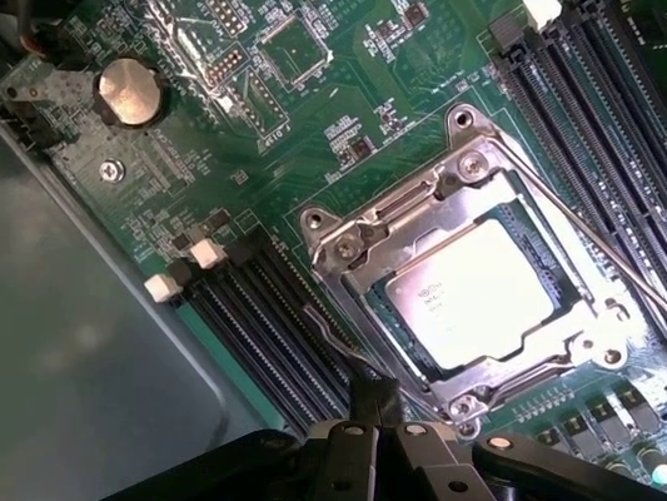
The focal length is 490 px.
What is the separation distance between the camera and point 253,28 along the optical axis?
147 mm

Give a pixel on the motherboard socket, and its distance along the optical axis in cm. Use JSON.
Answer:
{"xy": [474, 279], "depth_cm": 15.5}

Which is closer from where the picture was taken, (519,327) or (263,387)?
(519,327)

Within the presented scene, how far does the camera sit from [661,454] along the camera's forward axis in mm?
175

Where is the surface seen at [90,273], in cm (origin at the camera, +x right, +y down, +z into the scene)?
(-8.4, 0.8, 17.0)

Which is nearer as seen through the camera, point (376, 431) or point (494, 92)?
point (376, 431)

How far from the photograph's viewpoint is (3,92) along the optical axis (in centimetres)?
16.2

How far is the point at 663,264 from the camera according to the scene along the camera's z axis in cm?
15.2

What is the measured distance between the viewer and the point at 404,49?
14.4cm

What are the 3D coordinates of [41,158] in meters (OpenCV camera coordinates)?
(-0.098, -0.031, 0.165)

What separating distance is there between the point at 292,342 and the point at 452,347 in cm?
5.5

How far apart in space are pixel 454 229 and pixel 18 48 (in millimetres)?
163

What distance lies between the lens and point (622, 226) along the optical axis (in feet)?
0.491

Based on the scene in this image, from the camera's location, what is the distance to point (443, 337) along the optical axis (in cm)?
16.3

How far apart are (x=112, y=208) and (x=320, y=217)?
73 mm

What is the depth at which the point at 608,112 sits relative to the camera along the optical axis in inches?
5.54

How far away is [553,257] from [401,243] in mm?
49

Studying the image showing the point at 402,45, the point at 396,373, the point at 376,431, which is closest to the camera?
the point at 376,431
